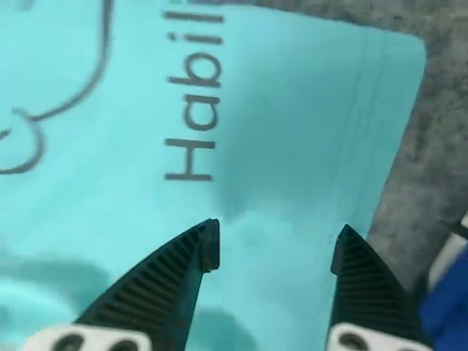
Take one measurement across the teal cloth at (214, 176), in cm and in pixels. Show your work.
Actual span ≈ 13.7 cm
Edges: (32, 169), (383, 184)
Span in pixels = √((383 - 32)² + (184 - 169)²) = 351 px
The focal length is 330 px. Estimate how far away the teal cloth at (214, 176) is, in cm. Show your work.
Distance = focal length × actual span / span in pixels = 330 × 13.7 / 351 = 12.9 cm
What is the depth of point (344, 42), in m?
0.11
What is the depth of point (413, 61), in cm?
11.7
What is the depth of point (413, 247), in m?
0.14
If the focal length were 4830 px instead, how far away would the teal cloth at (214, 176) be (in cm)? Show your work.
Distance = focal length × actual span / span in pixels = 4830 × 13.7 / 351 = 188.5 cm
